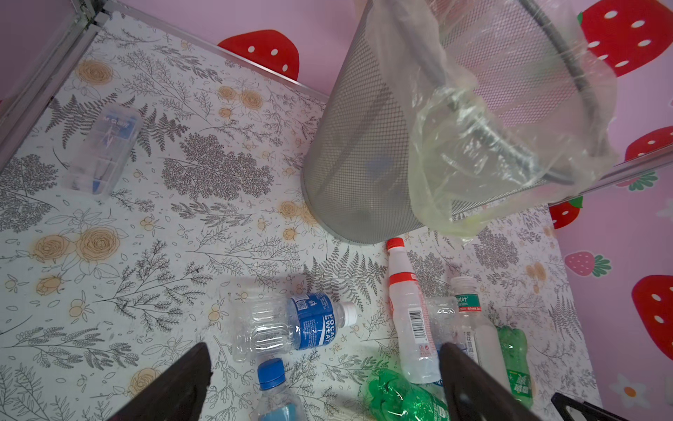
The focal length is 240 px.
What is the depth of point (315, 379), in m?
0.328
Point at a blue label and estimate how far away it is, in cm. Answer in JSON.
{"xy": [314, 304], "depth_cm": 30.0}
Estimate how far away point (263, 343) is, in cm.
30.9
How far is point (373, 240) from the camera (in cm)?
39.3
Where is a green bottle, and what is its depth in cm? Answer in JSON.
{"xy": [512, 336], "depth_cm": 41.7}
